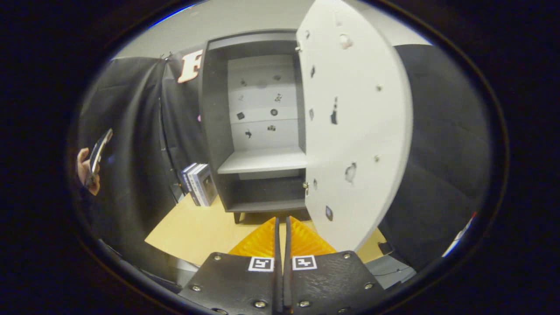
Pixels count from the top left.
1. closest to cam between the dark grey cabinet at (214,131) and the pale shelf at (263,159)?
the dark grey cabinet
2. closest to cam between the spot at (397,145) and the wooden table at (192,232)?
the spot at (397,145)
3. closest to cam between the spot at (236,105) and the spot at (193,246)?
the spot at (193,246)
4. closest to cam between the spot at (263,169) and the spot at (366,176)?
the spot at (366,176)
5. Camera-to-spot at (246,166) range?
~19.9in
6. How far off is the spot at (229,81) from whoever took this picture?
~22.9in
